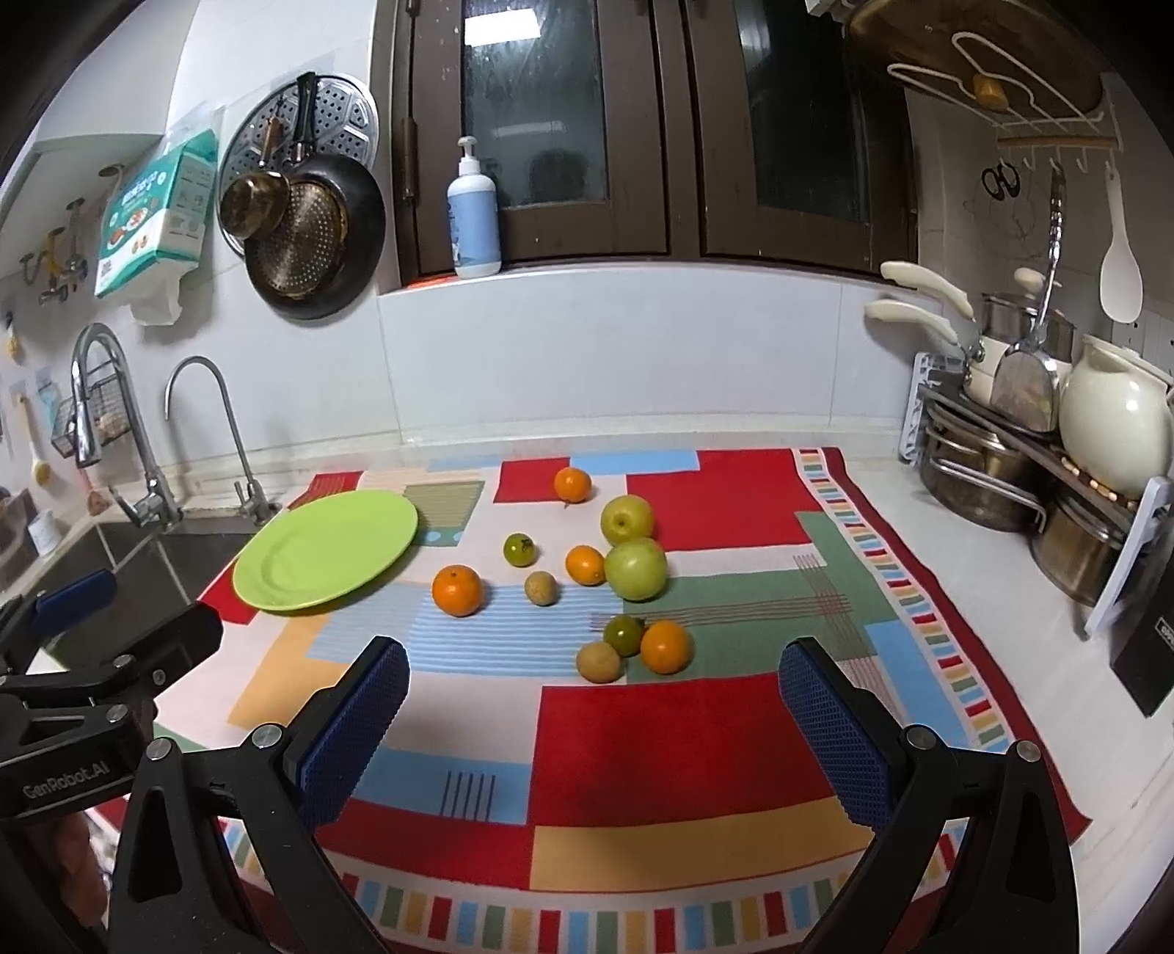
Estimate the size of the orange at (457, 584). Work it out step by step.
Actual span ≈ 4.1 cm
Edge pixels: (457, 564), (457, 616)
Apparent span = 616 - 564 = 52 px
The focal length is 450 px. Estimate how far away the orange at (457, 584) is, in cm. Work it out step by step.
Distance from the camera = focal length * actual span / apparent span = 450 * 4.1 / 52 = 35.5 cm
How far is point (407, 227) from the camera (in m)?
0.501
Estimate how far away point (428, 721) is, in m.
0.257
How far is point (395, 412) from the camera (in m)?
0.569
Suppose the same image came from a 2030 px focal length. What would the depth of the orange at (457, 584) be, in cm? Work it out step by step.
Distance from the camera = focal length * actual span / apparent span = 2030 * 4.1 / 52 = 160.1 cm
